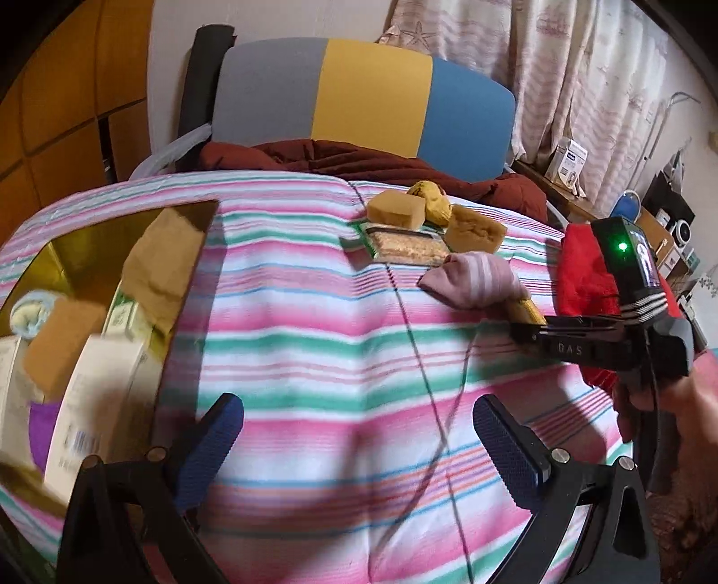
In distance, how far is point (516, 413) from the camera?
7.09 inches

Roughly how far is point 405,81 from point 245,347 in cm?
99.0

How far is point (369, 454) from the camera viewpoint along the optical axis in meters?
0.152

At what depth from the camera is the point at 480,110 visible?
74.5cm

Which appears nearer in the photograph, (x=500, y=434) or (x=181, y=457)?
(x=181, y=457)

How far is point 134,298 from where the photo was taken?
6.01 inches

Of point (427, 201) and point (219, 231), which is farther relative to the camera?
point (427, 201)

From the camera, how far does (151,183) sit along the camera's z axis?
1.163ft

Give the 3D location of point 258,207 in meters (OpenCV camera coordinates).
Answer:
(-0.124, -0.134, 0.314)

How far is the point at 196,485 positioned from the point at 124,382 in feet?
0.238

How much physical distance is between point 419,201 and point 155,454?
1.127 feet

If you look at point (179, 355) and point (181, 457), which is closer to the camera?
point (181, 457)

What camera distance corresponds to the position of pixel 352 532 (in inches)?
4.61

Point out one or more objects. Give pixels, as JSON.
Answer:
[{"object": "gold box", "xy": [67, 256]}]

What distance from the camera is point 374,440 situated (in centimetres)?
15.9

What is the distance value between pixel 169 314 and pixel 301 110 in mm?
892

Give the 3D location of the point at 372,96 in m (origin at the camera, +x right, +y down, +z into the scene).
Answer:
(0.053, -0.730, 0.713)

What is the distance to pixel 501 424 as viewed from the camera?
0.083 m
